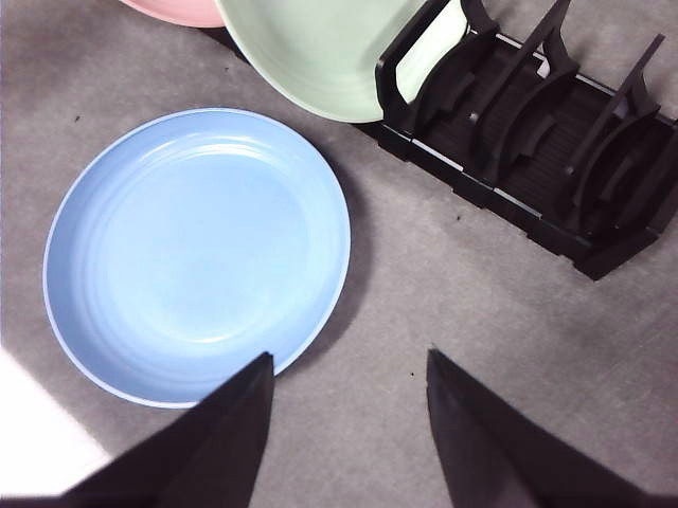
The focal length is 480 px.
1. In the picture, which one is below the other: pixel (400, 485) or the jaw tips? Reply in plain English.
In the picture, pixel (400, 485) is below the jaw tips.
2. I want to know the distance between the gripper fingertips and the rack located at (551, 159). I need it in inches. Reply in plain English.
It's 10.0 in.
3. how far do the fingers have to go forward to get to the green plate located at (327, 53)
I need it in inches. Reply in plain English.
9.1 in or so.
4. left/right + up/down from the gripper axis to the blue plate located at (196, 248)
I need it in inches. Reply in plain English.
The alignment correction needed for the blue plate located at (196, 248) in the end effector's frame is 4.1 in left and 1.7 in down.
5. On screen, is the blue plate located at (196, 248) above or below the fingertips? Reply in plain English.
The blue plate located at (196, 248) appears above the fingertips in the picture.
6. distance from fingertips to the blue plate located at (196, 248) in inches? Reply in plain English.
I'd put it at 9.0 in.
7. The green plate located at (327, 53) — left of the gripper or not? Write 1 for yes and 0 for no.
1
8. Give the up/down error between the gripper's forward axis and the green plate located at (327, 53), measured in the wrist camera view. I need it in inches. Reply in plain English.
The green plate located at (327, 53) is 3.2 in up.
